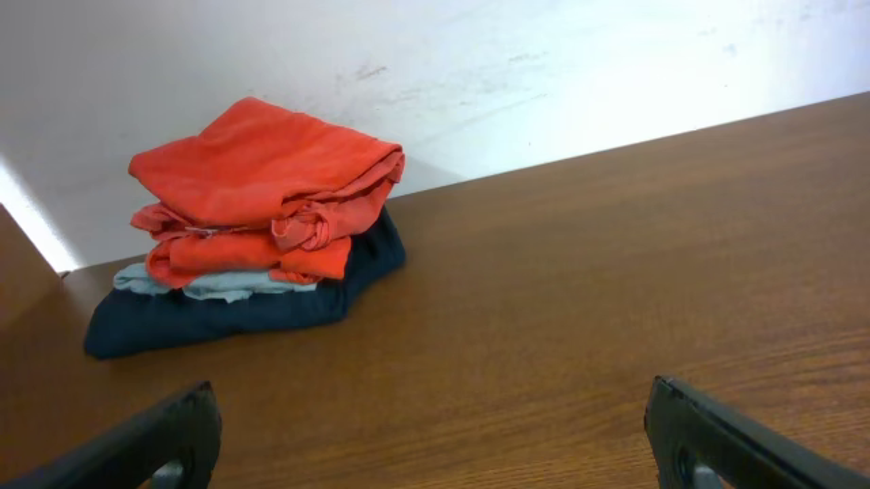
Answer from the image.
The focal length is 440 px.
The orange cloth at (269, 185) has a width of 23.1cm.
